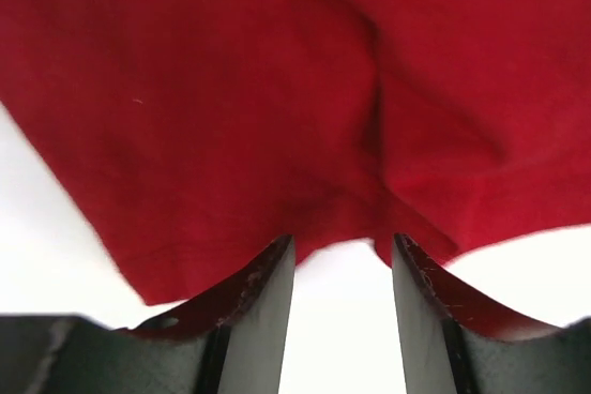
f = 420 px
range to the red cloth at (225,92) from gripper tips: 6.5 centimetres.
